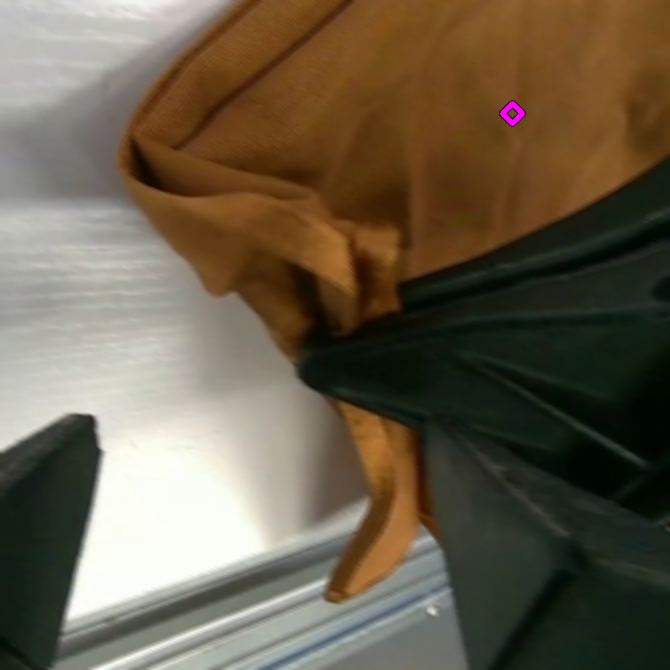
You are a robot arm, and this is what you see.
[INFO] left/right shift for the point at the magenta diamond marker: right 0.078 m
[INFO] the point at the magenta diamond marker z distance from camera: 0.218 m
